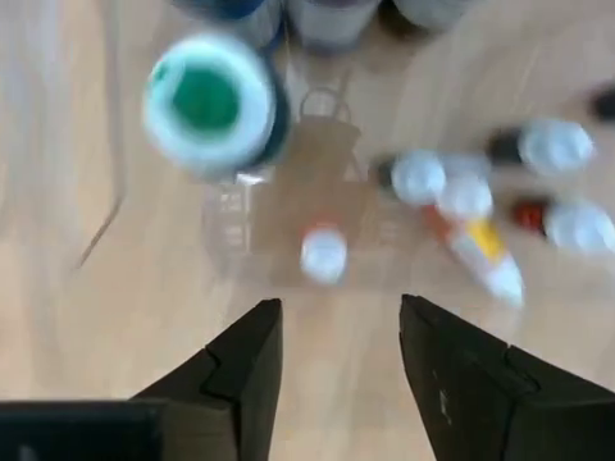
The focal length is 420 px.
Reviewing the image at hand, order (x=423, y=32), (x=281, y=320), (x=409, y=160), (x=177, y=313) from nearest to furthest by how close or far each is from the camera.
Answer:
1. (x=281, y=320)
2. (x=409, y=160)
3. (x=423, y=32)
4. (x=177, y=313)

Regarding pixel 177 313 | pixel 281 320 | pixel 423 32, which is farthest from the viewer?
pixel 177 313

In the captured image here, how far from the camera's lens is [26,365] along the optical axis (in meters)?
0.20

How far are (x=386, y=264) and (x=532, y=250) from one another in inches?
2.72

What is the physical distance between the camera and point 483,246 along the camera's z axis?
0.17 m

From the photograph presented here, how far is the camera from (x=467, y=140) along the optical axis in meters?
0.19

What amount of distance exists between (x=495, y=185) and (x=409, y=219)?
0.137 feet

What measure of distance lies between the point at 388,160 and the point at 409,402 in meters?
0.12

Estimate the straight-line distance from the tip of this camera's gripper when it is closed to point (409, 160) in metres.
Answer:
0.07

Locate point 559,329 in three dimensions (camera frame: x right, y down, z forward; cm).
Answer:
(12.3, 4.9, 20.3)

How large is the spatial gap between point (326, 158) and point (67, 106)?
11.7 centimetres

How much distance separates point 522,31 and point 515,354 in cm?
16.0

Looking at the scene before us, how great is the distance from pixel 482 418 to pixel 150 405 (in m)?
0.05

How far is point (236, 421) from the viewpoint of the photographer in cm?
6.0

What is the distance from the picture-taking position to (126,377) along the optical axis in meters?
0.20

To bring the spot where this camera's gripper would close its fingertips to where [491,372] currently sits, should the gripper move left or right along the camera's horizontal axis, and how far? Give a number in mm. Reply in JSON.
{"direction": "right", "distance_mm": 21}

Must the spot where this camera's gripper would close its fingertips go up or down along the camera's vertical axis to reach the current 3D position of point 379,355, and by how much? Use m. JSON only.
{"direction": "down", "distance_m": 0.041}

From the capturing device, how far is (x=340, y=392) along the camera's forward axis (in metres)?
0.21

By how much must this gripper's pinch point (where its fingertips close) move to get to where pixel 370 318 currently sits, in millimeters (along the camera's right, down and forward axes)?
(23, 22, 91)

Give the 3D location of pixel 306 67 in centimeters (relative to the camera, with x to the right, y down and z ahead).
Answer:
(0.0, -7.0, 17.9)

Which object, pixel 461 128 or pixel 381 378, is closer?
pixel 461 128

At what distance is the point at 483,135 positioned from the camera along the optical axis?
18.6cm

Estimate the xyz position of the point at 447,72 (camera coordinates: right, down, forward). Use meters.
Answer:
(0.061, -0.068, 0.180)

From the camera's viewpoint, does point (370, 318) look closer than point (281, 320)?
No

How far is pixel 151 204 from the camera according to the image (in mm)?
189

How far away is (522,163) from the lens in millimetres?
168

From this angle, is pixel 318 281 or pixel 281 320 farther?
pixel 318 281
